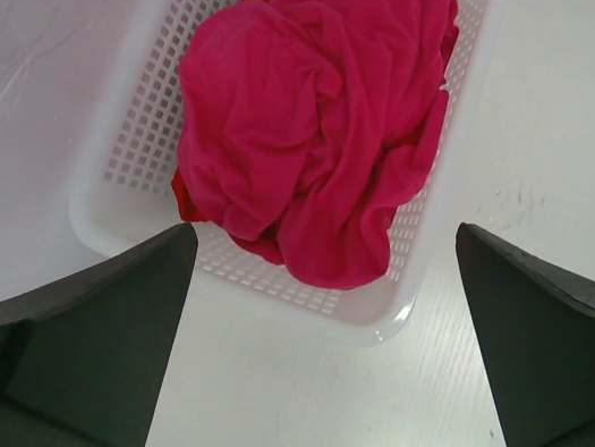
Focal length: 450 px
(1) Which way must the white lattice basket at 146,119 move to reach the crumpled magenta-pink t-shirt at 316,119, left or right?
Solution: right
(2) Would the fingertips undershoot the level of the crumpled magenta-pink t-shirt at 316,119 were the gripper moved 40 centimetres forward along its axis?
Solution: nope
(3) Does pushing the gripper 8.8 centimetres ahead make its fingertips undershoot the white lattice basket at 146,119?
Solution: yep
